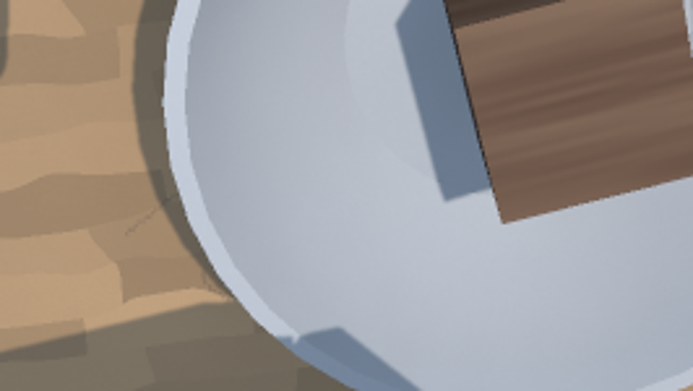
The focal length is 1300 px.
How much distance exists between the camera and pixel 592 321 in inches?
8.76

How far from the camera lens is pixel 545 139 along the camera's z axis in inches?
7.45

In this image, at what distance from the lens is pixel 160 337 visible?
0.246m

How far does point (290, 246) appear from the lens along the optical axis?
21.2 cm

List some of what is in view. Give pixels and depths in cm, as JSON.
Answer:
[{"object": "cube", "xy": [574, 66], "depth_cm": 18.4}, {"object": "bowl", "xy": [376, 110], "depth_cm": 22.2}]
